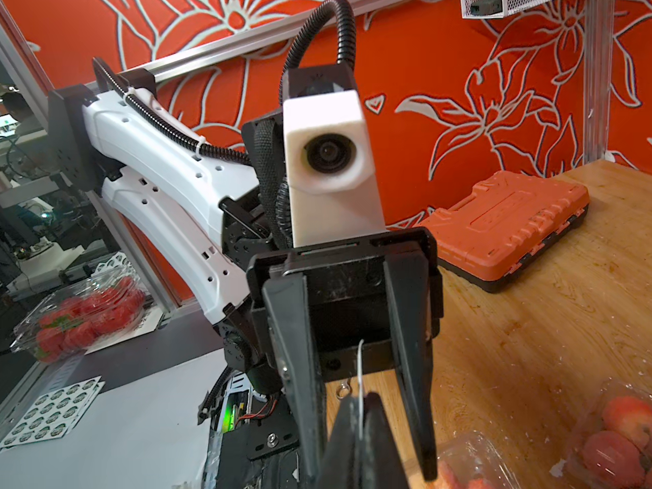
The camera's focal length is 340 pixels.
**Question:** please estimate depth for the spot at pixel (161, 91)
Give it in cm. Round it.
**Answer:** About 63cm.

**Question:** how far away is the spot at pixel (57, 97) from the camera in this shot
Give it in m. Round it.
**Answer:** About 0.36m.

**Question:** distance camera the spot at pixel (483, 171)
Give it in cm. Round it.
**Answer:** About 76cm.

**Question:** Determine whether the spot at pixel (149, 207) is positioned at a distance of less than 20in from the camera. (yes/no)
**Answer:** Yes.

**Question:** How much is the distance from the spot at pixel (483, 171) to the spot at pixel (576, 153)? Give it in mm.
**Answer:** About 245mm.

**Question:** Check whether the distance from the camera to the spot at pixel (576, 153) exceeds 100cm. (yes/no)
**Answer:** No.

